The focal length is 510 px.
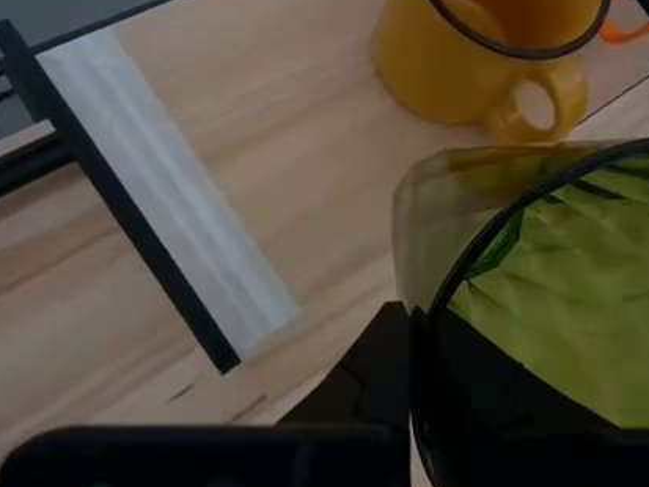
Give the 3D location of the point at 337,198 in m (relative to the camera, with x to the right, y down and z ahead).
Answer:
(0.008, -0.026, 0.301)

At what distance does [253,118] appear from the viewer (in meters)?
0.301

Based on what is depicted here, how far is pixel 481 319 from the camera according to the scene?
5.37 inches

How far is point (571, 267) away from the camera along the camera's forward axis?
140mm

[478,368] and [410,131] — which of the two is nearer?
[478,368]

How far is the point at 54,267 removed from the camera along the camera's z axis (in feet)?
1.342

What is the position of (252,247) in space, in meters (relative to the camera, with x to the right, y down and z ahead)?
(-0.039, 0.002, 0.286)

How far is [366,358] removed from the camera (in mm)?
77

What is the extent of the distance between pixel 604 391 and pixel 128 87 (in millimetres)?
279

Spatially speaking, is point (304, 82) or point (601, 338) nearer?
point (601, 338)

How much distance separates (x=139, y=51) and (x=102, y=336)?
0.218m

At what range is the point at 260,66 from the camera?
1.012 feet

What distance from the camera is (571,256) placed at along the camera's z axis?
0.140m

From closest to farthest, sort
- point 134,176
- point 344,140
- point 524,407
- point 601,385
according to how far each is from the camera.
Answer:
point 524,407
point 601,385
point 134,176
point 344,140

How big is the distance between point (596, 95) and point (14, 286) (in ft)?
1.920

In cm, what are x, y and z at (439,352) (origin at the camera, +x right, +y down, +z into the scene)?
(1.9, 1.8, 8.1)

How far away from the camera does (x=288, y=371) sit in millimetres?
421

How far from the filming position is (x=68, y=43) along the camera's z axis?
29.7cm

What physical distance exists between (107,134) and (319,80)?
124mm

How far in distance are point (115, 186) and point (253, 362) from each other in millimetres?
194

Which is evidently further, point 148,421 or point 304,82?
point 148,421

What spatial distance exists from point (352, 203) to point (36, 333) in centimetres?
26.4

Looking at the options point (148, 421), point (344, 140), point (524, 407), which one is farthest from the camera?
point (148, 421)
